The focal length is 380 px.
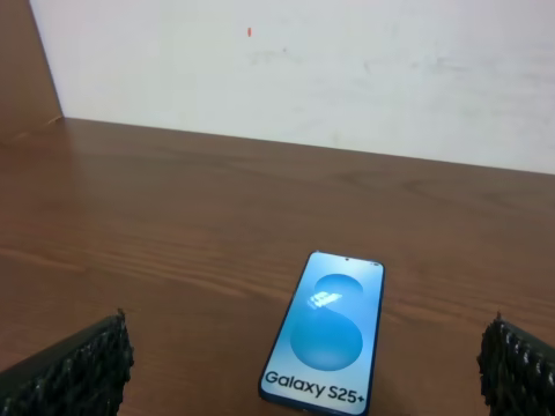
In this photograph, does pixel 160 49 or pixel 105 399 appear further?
pixel 160 49

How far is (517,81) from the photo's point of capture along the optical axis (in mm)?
495

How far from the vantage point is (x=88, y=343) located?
0.09 m

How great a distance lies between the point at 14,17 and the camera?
59.1 cm

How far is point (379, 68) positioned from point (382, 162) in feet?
0.45

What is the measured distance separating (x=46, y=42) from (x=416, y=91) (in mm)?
591

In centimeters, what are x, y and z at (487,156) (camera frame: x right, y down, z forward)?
(32.8, -8.0, 55.7)

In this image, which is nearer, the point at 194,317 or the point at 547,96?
the point at 194,317

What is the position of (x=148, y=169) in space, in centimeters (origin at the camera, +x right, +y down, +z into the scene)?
(-17.7, -5.4, 53.8)

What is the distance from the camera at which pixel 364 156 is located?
585 millimetres

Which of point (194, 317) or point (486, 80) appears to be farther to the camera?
point (486, 80)

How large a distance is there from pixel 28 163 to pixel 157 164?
174 mm

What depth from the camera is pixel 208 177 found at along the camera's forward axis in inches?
20.49

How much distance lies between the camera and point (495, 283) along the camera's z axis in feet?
1.13

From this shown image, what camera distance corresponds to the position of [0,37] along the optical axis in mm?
576

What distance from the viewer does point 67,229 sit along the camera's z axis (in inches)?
16.45

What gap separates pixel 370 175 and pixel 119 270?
34.4 centimetres
